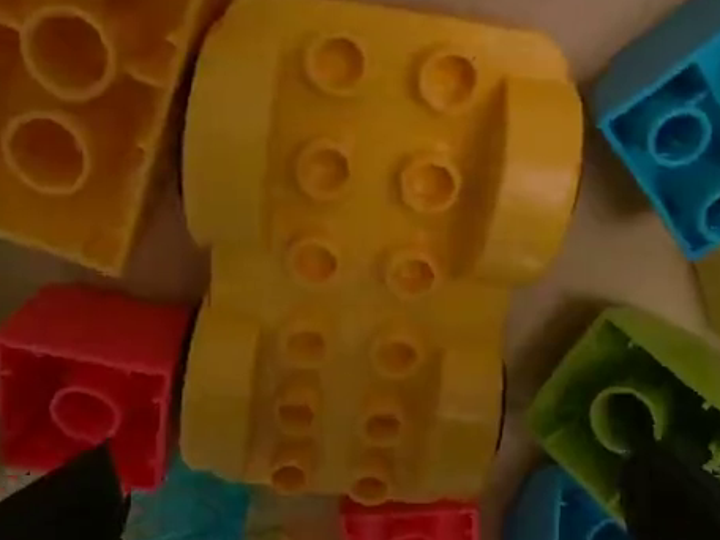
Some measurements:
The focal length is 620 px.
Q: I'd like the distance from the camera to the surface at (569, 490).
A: Looks like 0.138 metres.
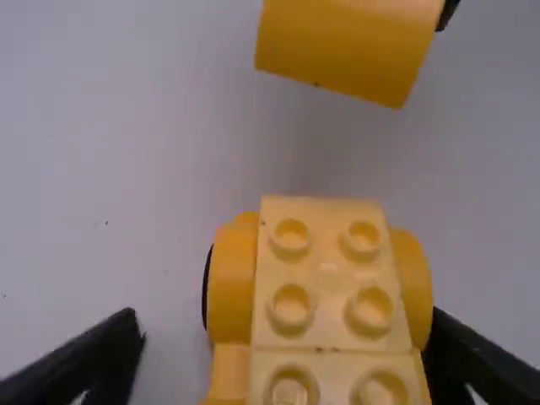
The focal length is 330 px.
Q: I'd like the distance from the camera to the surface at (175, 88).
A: Looks like 0.187 metres.
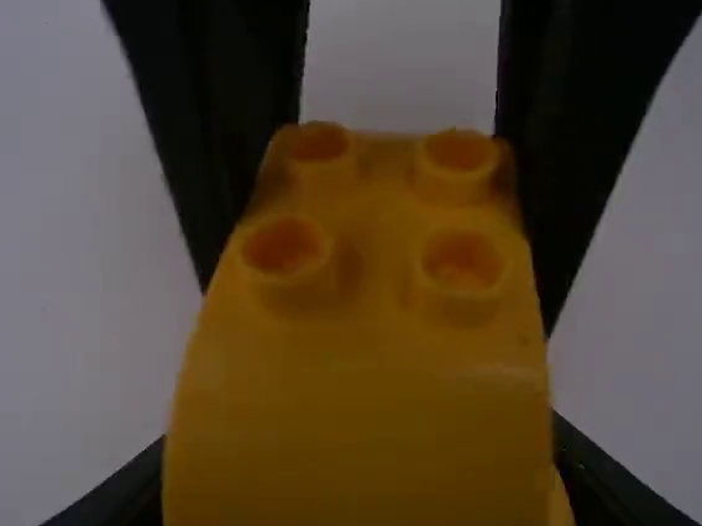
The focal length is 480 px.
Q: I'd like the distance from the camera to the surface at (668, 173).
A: Looks like 0.147 metres.
